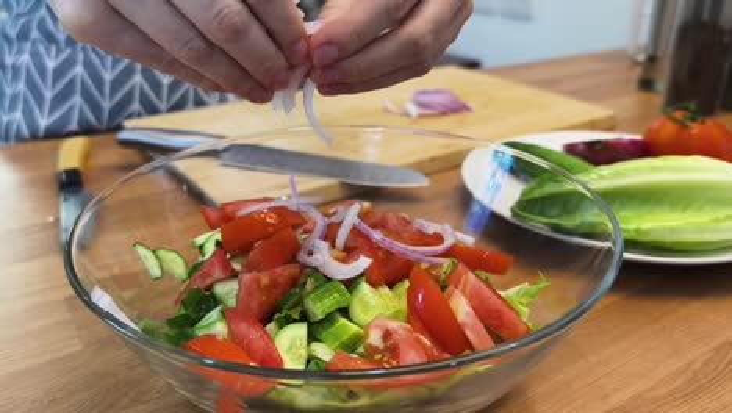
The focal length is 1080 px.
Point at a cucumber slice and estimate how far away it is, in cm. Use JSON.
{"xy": [338, 332], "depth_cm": 54.6}
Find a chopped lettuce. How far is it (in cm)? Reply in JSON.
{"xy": [524, 296], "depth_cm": 59.6}
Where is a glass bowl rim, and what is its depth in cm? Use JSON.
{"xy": [346, 374], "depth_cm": 45.8}
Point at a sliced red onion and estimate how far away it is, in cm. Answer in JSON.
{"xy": [404, 247], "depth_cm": 60.1}
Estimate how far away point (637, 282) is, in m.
0.663
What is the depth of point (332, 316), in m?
0.557
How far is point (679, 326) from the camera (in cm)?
62.0
